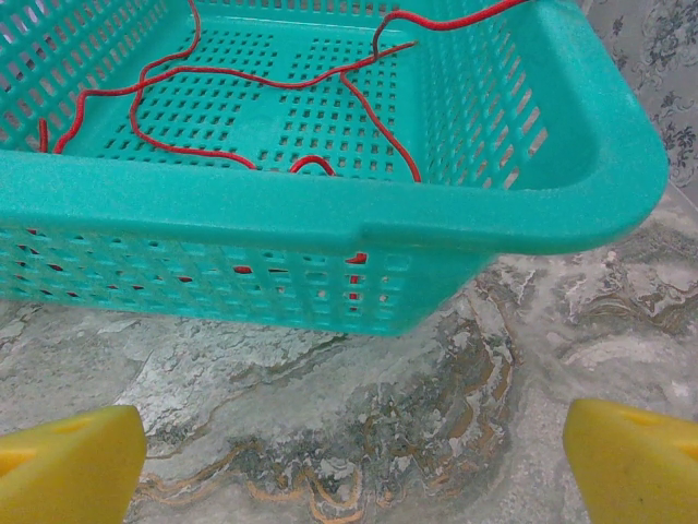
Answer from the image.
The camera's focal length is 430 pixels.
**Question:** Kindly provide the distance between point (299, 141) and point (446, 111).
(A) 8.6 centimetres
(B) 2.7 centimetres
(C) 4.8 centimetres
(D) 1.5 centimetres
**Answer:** (A) 8.6 centimetres

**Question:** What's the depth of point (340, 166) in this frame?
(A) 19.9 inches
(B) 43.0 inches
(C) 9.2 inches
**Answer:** (C) 9.2 inches

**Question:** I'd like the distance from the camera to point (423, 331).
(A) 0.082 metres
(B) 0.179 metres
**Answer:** (B) 0.179 metres

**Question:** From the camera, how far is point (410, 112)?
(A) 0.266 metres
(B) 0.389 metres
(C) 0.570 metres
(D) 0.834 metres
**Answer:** (A) 0.266 metres

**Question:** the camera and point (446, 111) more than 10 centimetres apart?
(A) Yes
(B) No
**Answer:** (A) Yes

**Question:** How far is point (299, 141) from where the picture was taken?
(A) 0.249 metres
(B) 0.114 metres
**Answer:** (A) 0.249 metres

